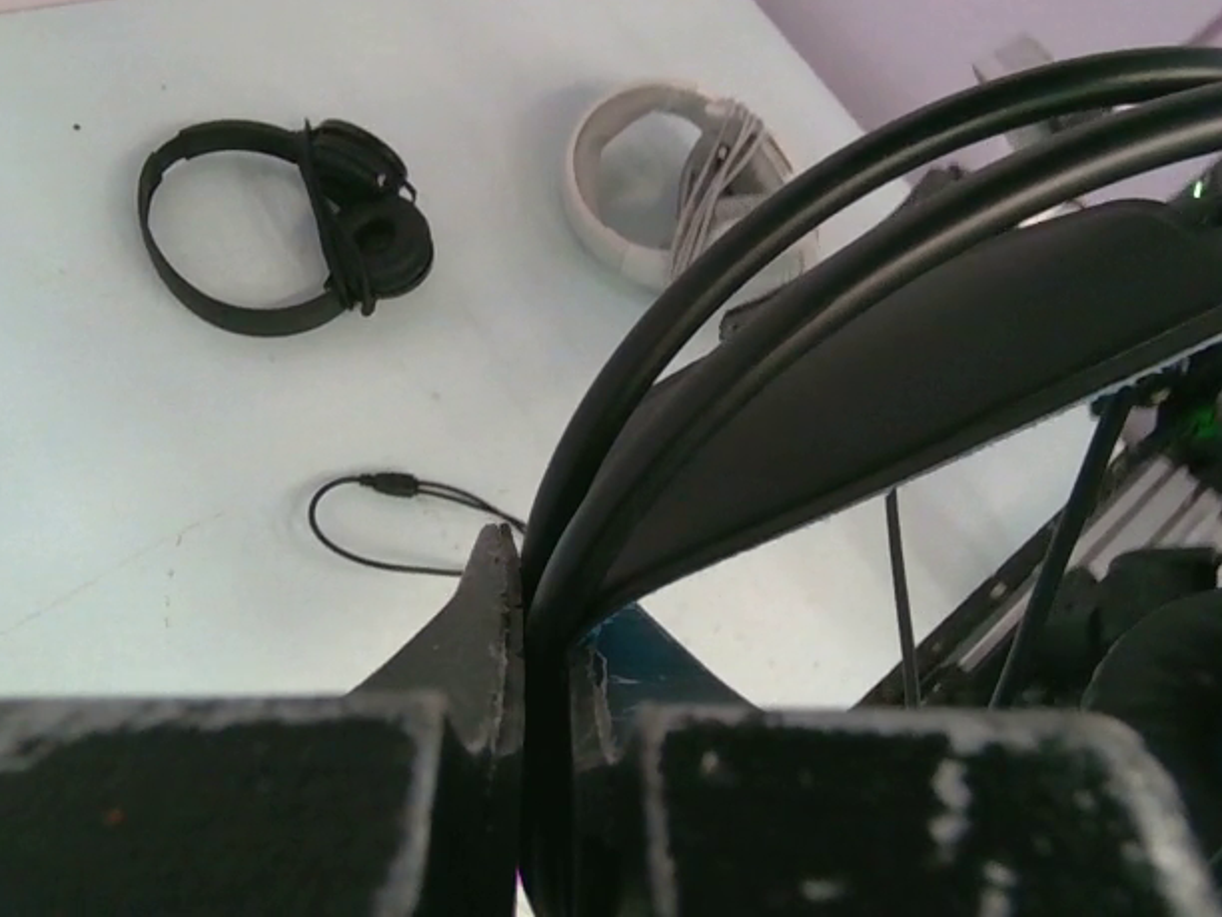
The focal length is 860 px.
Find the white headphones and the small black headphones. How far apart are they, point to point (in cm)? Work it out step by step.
White headphones: at (737, 168), depth ≈ 64.0 cm
Small black headphones: at (374, 228), depth ≈ 56.2 cm
Gap across the image ≈ 26.2 cm
Depth gap = 64.0 - 56.2 = 7.8 cm
Straight-line distance = √(gap across the image² + depth gap²) = √(26.2² + 7.8²) = 27.3 cm
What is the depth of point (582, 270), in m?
0.66
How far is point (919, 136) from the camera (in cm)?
9.3
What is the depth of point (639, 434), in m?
0.09
